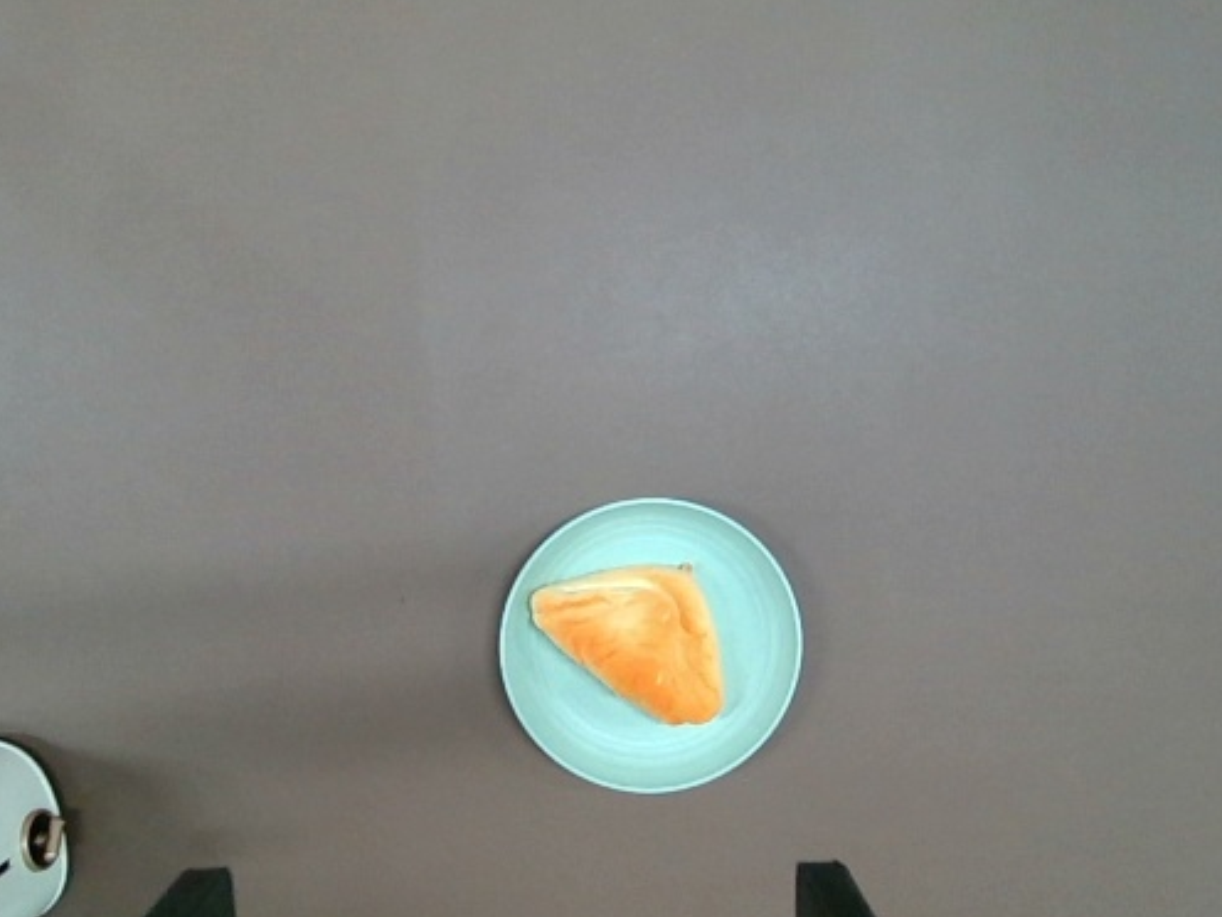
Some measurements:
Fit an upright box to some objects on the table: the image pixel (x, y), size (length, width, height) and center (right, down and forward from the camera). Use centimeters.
1. light green plate: [582, 725], [19.7, 19.5, 1.6], [2.6, 12.5, 63.5] cm

